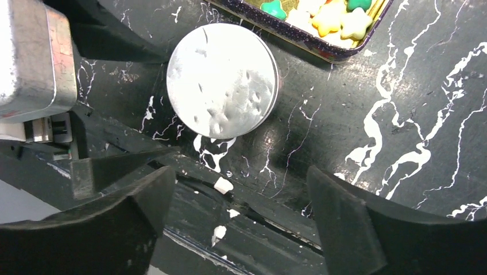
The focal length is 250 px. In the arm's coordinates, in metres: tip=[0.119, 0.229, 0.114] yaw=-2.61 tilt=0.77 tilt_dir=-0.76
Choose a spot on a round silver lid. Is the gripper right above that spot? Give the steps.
Round silver lid: at (222, 78)
Where the gripper would land: (267, 145)
Offset right in the picture ≈ -0.022 m
Offset up in the picture ≈ 0.058 m
Picture right, in the arm's axes = (cos(yaw), sin(yaw)) = (cos(-2.61), sin(-2.61)) = (-0.862, -0.507)
Picture up, in the arm's axes = (-sin(yaw), cos(yaw)) = (0.507, -0.862)
Move = offset right × picture right + offset up × picture up = -0.022 × (-0.862, -0.507) + 0.058 × (0.507, -0.862) = (0.048, -0.039) m
New position = tip + move = (0.119, 0.229) + (0.048, -0.039) = (0.167, 0.190) m
Distance to move = √(0.048² + (-0.039)²) = 0.062 m
Lined up (within 0.02 m)? 0.062 ≥ 0.02, so no
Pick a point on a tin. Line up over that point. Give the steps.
Tin: at (335, 54)
Where the gripper would land: (267, 145)
Offset right in the picture ≈ 0.056 m
Offset up in the picture ≈ 0.076 m
Picture right, in the arm's axes = (cos(yaw), sin(yaw)) = (cos(-2.61), sin(-2.61)) = (-0.862, -0.507)
Picture up, in the arm's axes = (-sin(yaw), cos(yaw)) = (0.507, -0.862)
Move = offset right × picture right + offset up × picture up = 0.056 × (-0.862, -0.507) + 0.076 × (0.507, -0.862) = (-0.010, -0.094) m
New position = tip + move = (0.119, 0.229) + (-0.010, -0.094) = (0.109, 0.135) m
Distance to move = √((-0.010)² + (-0.094)²) = 0.095 m
Lined up to begin with (within 0.02 m)? 0.095 ≥ 0.02, so no
